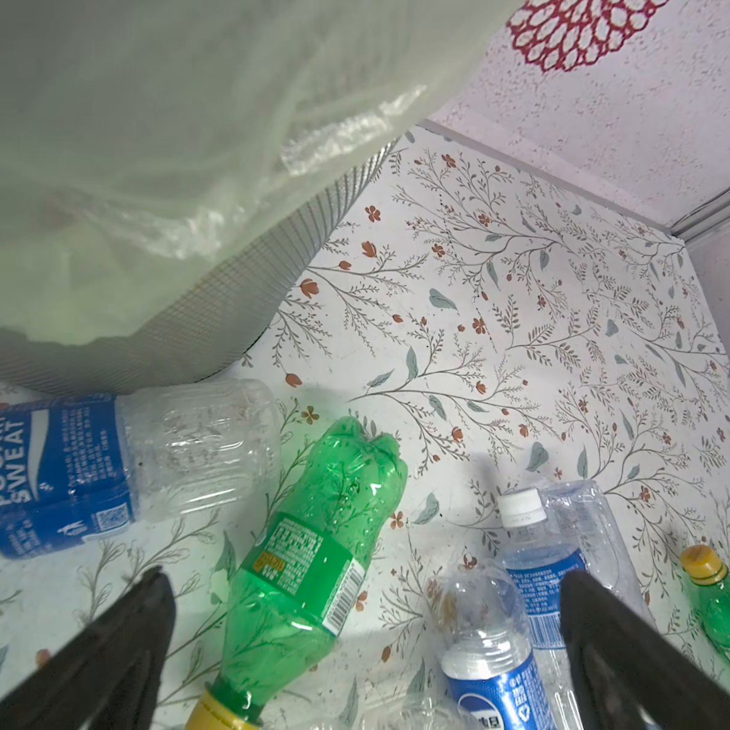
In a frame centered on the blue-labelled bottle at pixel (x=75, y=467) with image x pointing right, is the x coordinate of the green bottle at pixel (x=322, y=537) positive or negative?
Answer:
positive
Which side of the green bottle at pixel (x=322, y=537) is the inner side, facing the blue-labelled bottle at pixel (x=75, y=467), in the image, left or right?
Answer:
left
